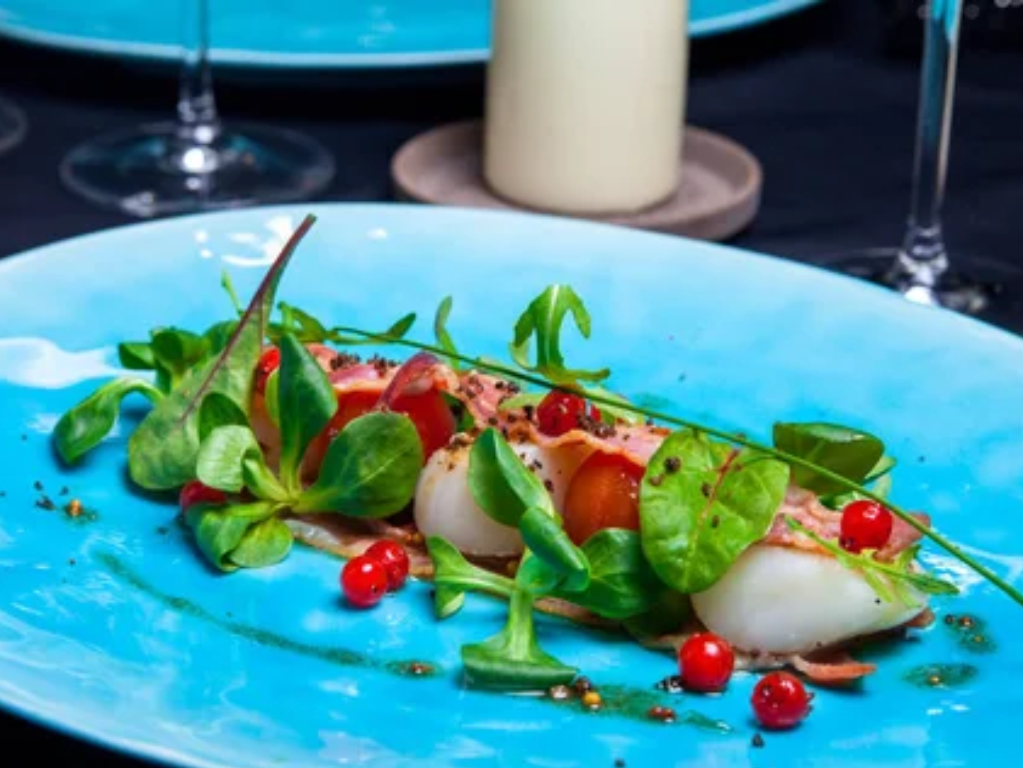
(1) Which is the more distant of the cherry tomato half at x=603, y=497 and the wooden coaster at x=684, y=215? Tell me briefly.
Solution: the wooden coaster
(2) In the actual world, the surface at x=319, y=227 is how far from the salad on plate at x=528, y=494? Tell me briefly.
Solution: 0.15 m or so.
(3) depth from camera for the arugula leaf at x=222, y=375
Tell me briefly.
Solution: Estimated at 0.65 m.
(4) Is it the salad on plate at x=528, y=494 or the surface at x=319, y=227 that's closer to the camera? Tell me briefly.
Solution: The salad on plate at x=528, y=494 is nearer the lens.
(5) Depth of the white scallop at x=798, y=601 from the viewer? Tell me briefly.
Solution: That's 0.60 m.
(6) How much distance lies between the white scallop at x=798, y=601 and the wooden coaster at x=684, y=215, point to point? Tell me briefly.
Solution: Close to 0.24 m.
(7) Which is further off, the surface at x=803, y=380 or the surface at x=684, y=659? Tell me briefly.
Solution: I think the surface at x=803, y=380.
